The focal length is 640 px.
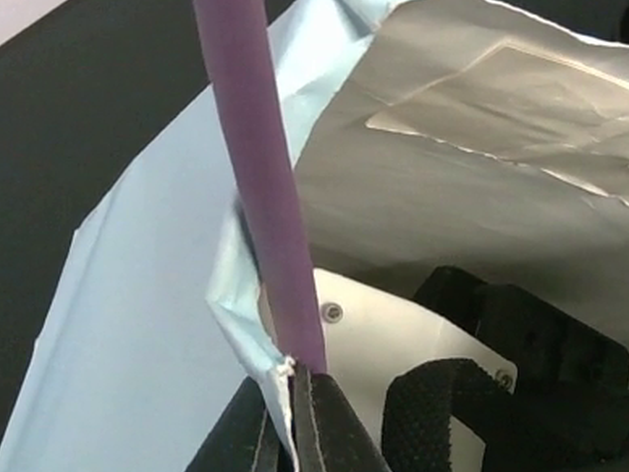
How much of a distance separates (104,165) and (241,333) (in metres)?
0.435

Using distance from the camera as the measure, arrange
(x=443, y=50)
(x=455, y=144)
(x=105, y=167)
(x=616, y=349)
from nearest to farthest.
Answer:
(x=443, y=50) < (x=455, y=144) < (x=616, y=349) < (x=105, y=167)

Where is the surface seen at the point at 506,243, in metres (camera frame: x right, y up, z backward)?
(0.066, -0.002, -0.222)

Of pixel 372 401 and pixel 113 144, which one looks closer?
pixel 372 401

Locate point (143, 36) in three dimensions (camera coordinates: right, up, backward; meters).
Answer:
(-0.153, 0.178, -0.548)

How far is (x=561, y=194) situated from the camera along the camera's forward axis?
0.194 metres

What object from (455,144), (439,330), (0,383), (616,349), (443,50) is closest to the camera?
(443,50)

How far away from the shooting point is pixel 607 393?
6.90 inches

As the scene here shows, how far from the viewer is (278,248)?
0.093 m

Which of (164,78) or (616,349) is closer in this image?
(616,349)

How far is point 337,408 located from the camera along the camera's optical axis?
0.079 m

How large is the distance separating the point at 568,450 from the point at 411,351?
0.047 m

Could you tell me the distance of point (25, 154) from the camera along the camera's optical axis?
512 mm

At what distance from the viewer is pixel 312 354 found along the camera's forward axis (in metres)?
0.100

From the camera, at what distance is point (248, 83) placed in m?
0.078

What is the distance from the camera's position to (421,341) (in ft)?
0.621

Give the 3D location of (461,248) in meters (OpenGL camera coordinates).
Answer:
(0.052, -0.004, -0.231)

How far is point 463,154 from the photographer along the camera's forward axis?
0.176 meters

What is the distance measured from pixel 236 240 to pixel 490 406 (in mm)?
119

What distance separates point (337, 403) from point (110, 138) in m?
0.465

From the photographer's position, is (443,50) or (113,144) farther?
(113,144)

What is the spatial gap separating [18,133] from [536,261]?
0.451 meters

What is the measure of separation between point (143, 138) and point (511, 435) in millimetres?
394
